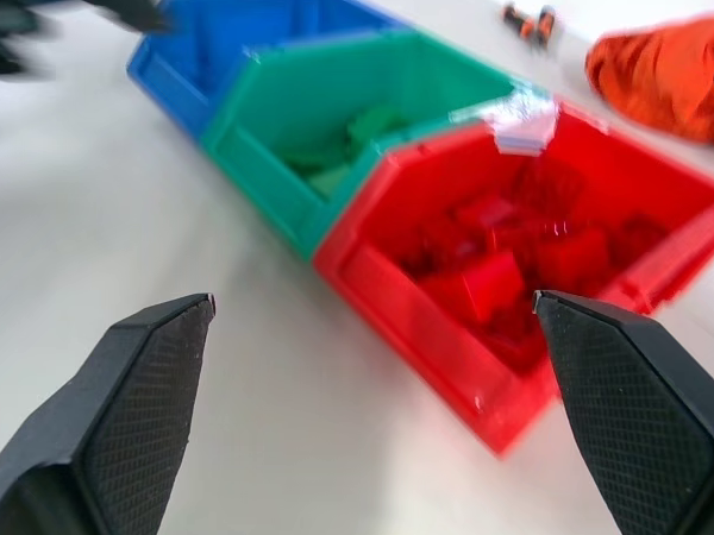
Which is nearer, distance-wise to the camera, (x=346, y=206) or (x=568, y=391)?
(x=568, y=391)

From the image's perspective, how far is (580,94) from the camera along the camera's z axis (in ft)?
1.80

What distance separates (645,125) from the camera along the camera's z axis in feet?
1.63

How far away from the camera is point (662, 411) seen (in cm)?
6.4

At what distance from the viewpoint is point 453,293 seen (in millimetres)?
215

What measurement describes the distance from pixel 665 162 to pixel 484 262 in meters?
0.14

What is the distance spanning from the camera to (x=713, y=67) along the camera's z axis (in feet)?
1.44

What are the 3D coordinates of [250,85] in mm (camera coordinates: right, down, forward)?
(-63, -108, 277)

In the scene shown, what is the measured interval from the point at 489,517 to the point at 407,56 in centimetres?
31.1

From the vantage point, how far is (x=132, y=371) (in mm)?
65

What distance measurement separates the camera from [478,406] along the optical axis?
18.6cm

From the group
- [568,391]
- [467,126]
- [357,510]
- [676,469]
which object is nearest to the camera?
[676,469]

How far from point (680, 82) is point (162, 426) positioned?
552 millimetres

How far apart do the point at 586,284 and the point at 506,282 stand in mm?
62

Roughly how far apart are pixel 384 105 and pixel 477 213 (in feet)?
0.47

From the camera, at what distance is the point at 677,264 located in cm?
20.7

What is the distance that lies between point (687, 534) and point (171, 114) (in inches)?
13.28

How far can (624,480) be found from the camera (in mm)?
71

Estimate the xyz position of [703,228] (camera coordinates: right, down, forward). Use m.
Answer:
(0.167, -0.019, 0.225)

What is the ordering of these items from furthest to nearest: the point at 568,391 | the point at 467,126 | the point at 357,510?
1. the point at 467,126
2. the point at 357,510
3. the point at 568,391

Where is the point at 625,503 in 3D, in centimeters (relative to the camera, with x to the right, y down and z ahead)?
(4.1, 3.6, 7.1)

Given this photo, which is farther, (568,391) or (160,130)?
(160,130)

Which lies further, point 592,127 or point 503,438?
point 592,127
